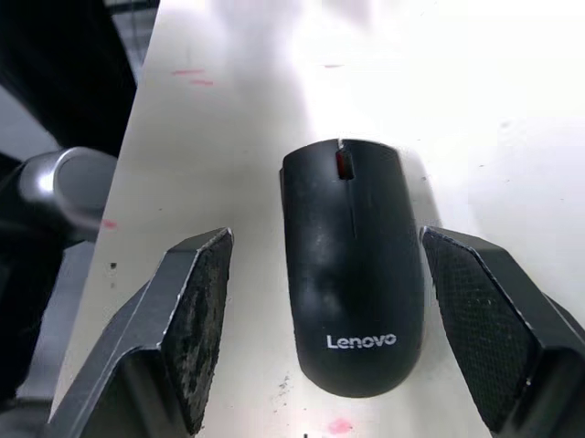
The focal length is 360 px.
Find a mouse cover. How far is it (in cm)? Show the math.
Pixel: (352, 274)
Opposite edges: (344, 139), (365, 397)
Size in the image = √((365 - 344)² + (397 - 139)²) = 259 px
Physical size ≈ 11.1 cm
Distance from the camera = focal length × physical size / size in the image = 360 × 11.1 / 259 = 15.4 cm
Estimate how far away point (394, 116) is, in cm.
21.5
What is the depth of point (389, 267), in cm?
14.5
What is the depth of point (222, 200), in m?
0.196
